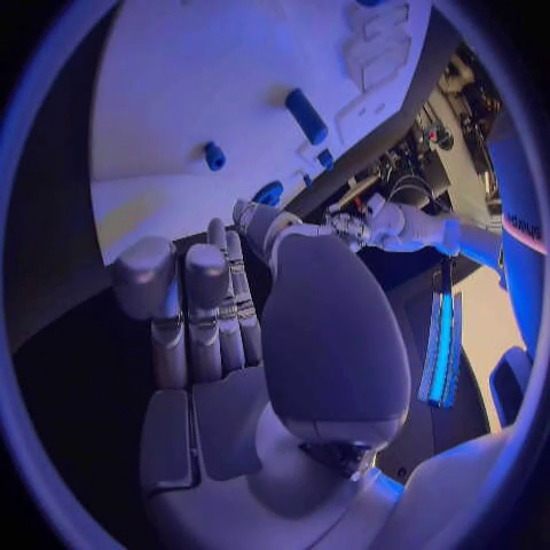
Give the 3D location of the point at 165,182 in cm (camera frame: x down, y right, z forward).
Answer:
(-6.0, -8.5, 9.9)

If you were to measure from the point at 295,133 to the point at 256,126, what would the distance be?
0.061 metres

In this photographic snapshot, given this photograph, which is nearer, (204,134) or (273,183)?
(204,134)

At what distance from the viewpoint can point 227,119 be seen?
89mm

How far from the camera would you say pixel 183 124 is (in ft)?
0.231

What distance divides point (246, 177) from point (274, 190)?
0.070m

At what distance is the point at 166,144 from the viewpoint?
0.074 metres

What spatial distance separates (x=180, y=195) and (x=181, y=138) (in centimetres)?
5.7

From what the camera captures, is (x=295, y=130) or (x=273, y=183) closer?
(x=295, y=130)

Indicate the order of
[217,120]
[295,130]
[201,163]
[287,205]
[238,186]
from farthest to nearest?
[287,205] > [238,186] > [295,130] > [201,163] > [217,120]

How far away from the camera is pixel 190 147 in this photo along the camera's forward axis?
0.293 ft

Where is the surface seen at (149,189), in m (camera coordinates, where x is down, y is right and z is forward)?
(-0.054, -0.095, 0.092)

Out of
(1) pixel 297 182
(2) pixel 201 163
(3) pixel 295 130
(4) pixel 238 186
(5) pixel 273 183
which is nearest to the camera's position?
(2) pixel 201 163

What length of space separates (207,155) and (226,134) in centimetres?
2.3

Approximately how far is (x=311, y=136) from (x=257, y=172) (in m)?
0.100

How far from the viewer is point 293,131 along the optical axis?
14.4cm

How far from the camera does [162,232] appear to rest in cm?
14.9

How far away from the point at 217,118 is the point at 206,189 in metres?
0.071

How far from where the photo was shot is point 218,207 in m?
0.196

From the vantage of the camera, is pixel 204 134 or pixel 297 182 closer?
pixel 204 134

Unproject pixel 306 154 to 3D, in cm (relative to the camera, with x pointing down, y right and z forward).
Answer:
(-14.7, 5.4, 20.4)

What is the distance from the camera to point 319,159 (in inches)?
8.74

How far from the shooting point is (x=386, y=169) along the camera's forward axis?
100.1 centimetres
